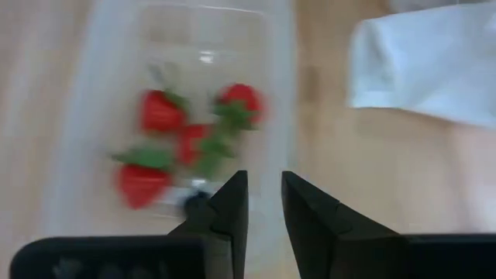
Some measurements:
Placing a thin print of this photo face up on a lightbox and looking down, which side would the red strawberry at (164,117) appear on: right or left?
Left.
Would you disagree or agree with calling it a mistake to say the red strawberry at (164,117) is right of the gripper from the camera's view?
Agree.
